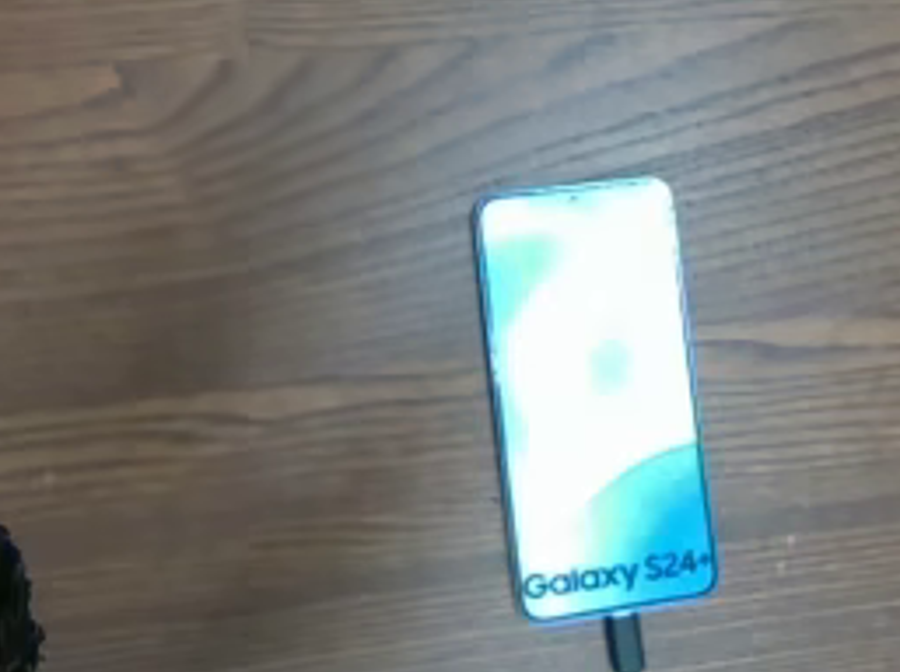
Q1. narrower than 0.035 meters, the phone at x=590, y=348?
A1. no

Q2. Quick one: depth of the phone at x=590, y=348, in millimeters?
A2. I'd say 427 millimeters.

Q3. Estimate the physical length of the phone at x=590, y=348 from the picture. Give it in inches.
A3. Roughly 6.2 inches.

